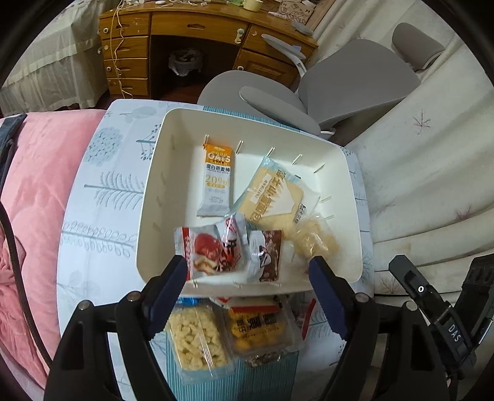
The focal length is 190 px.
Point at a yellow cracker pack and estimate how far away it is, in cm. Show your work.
Location: (272, 197)
Opposite edges: (249, 183), (301, 218)
Span in the image = sqrt((301 - 249)^2 + (218 - 183)^2) = 63 px
Real span ≈ 10.6 cm
Depth = focal length * real span / span in the image = 190 * 10.6 / 63 = 32.0 cm
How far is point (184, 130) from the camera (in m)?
0.280
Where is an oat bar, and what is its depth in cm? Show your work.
Location: (217, 182)
Opposite edges: (203, 180), (229, 183)
Span in the image = sqrt((229 - 203)^2 + (183 - 180)^2) = 26 px
Real span ≈ 4.2 cm
Depth = focal length * real span / span in the image = 190 * 4.2 / 26 = 30.7 cm
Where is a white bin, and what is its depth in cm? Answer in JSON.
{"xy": [148, 197], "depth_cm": 19.8}
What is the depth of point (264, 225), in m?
0.292
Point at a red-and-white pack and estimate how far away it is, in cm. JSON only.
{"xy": [213, 249], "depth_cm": 22.3}
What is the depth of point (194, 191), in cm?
29.9
